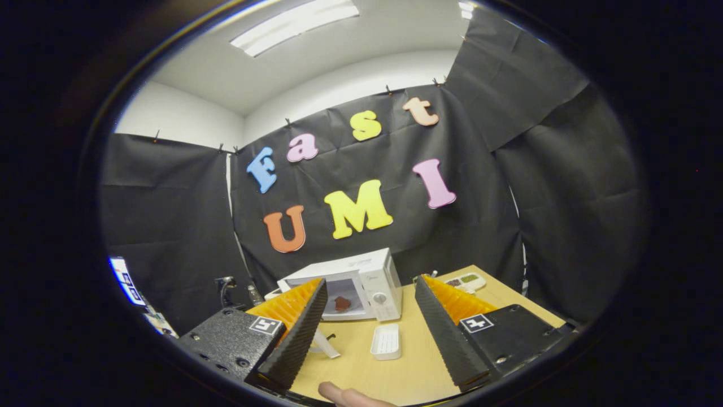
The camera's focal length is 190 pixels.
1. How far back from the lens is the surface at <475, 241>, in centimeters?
The distance from the camera to the surface at <475, 241> is 83.0 centimeters.
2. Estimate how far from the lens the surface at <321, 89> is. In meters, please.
Looking through the camera, the surface at <321, 89> is about 1.441 meters away.
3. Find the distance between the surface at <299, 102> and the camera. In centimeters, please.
From where the picture was taken, the surface at <299, 102> is about 149.5 centimeters away.
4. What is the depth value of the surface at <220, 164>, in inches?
The z-distance from the camera to the surface at <220, 164> is 43.8 inches.
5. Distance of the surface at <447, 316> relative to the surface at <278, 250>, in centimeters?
Straight-line distance, the surface at <278, 250> to the surface at <447, 316>: 114.6 centimeters.
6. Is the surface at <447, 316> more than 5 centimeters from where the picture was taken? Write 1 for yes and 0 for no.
1
